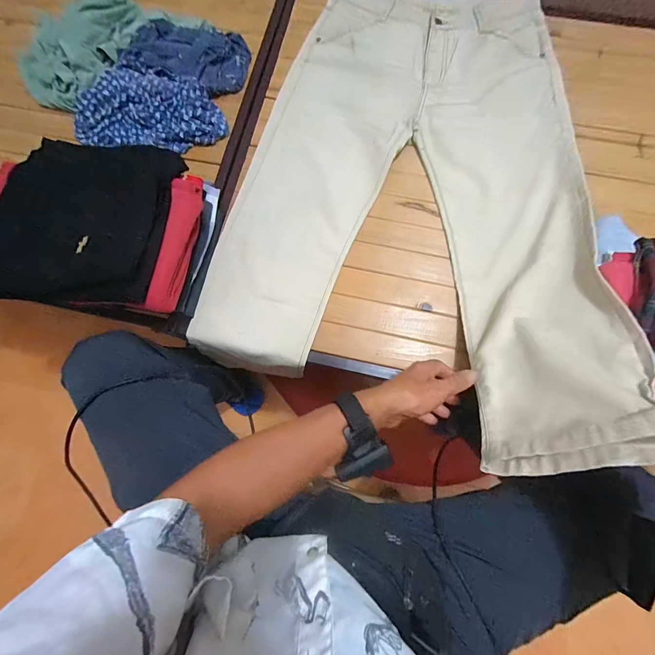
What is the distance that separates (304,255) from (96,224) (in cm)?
35.2

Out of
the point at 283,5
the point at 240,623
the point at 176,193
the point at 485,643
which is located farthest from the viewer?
the point at 283,5

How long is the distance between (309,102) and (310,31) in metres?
0.184

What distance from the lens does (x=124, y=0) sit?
25.76 inches

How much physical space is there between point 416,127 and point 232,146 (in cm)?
33.9

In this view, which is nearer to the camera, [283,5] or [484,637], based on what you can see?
[484,637]

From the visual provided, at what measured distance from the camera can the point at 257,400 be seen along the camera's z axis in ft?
2.705

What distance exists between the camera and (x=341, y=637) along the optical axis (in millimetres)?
242

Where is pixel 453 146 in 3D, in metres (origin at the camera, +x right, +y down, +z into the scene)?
(0.226, -0.323, 0.592)

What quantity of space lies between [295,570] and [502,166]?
2.157 feet

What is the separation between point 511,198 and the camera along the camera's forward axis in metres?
0.556

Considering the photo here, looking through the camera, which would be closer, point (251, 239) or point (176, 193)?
point (176, 193)

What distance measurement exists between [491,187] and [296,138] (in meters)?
0.354

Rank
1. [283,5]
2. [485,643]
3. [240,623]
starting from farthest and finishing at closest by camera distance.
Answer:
[283,5]
[485,643]
[240,623]

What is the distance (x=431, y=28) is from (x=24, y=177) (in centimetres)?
77.3

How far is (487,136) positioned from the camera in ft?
1.924

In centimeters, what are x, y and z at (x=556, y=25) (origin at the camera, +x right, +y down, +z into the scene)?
(46.2, -60.9, 66.5)

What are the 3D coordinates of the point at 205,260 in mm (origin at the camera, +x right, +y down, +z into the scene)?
(-199, -109, 540)

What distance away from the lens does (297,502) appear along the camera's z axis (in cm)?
42.2

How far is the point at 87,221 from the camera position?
0.547m

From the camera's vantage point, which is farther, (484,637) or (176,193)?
(176,193)

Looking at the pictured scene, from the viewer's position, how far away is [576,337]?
404mm

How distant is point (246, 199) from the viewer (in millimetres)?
571
